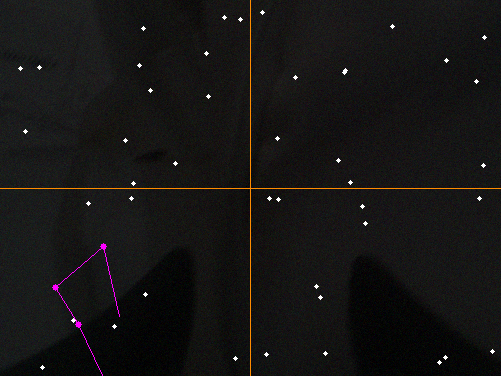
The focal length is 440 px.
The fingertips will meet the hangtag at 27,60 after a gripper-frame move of 0.15 metres left, 0.04 metres up and 0.19 metres forward.
